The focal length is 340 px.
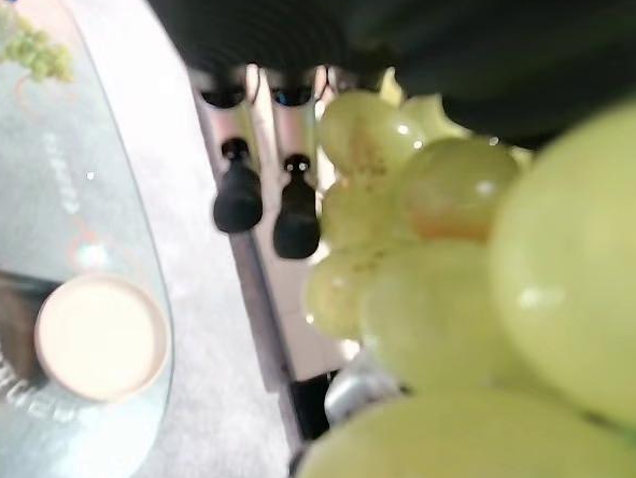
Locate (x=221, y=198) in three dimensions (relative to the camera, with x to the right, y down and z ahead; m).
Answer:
(-0.039, -0.016, 0.137)

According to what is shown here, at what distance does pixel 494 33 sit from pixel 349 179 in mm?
55

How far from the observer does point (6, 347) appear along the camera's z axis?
41.1 centimetres

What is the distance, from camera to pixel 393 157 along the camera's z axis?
10.3 cm

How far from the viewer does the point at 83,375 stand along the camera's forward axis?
450 mm

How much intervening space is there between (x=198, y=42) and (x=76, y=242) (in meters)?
0.580

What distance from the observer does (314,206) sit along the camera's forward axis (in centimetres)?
11.2

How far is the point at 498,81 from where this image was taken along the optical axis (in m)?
0.072

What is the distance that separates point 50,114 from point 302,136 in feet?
2.303

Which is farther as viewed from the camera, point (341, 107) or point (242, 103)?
point (242, 103)

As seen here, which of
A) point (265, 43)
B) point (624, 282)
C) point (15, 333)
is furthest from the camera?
point (15, 333)

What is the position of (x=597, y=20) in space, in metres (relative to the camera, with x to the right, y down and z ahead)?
(0.057, -0.044, 0.067)

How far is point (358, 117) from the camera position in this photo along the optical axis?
0.117 metres

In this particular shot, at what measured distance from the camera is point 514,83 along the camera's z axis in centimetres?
6.8

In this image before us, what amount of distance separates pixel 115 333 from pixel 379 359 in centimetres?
59.2

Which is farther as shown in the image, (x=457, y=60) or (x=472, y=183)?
(x=457, y=60)

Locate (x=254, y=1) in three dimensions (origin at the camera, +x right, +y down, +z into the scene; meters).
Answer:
(-0.017, -0.062, 0.090)

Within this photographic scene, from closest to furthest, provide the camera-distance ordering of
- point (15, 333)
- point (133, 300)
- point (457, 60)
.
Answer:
point (457, 60)
point (15, 333)
point (133, 300)

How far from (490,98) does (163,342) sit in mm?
633

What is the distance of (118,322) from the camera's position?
54.1cm

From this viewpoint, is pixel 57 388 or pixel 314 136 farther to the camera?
pixel 57 388

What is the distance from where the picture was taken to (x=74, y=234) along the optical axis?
0.559 meters

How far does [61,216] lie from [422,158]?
65.7cm
